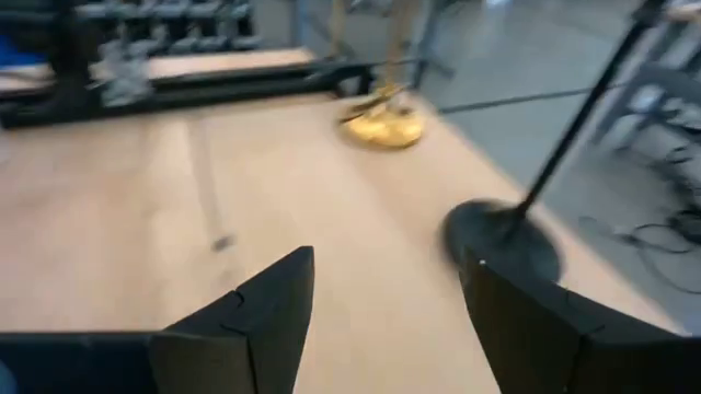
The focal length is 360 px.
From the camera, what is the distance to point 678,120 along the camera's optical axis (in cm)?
212.4

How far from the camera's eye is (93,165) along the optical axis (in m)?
0.412

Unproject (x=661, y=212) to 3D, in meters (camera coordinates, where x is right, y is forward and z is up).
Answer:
(1.645, 1.868, -0.072)

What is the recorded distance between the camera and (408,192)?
22.4cm

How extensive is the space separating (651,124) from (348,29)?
237.9cm

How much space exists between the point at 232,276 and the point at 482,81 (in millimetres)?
2824

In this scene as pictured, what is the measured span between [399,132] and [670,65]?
2646 millimetres

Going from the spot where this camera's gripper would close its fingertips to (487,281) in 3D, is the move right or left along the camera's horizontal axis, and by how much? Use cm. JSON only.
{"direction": "right", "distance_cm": 2.3}

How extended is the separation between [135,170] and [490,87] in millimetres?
2738

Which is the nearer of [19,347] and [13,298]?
[19,347]

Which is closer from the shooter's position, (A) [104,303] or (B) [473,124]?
(A) [104,303]

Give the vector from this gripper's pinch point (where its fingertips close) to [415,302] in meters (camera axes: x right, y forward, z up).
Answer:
(0.019, 0.058, -0.030)

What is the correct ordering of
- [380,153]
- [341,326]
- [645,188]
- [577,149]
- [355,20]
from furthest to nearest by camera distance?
[355,20], [577,149], [645,188], [380,153], [341,326]

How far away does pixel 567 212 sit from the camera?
5.823 ft

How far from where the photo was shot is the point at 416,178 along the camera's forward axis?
23.5 cm

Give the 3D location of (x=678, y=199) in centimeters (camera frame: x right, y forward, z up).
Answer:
(183.3, 197.0, -0.2)

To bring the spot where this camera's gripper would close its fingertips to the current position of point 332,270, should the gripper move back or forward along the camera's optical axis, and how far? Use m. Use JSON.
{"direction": "forward", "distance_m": 0.066}

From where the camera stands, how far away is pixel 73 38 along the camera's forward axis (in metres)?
0.414

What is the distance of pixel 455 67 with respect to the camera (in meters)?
2.877

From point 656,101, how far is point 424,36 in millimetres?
1593

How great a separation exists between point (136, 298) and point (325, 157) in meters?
0.214

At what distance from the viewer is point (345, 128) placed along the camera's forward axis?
26.8 centimetres

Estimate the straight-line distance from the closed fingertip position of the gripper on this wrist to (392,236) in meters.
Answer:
0.087

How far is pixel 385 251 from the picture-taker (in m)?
0.187

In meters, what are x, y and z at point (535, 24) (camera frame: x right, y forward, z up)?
(2.048, 3.930, 1.956)

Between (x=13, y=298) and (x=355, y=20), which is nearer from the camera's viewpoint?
(x=13, y=298)

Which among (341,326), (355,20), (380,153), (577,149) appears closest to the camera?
(341,326)
